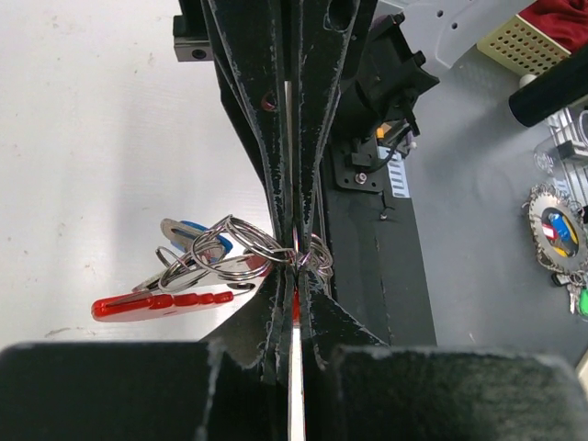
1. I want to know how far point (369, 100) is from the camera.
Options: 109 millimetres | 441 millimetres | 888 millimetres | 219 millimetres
441 millimetres
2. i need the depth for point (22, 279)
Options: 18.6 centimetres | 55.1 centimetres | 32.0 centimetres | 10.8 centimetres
32.0 centimetres
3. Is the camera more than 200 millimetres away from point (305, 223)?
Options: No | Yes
No
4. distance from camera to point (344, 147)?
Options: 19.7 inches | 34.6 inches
19.7 inches
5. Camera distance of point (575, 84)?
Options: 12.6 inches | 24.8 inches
24.8 inches
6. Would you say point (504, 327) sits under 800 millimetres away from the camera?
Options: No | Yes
Yes
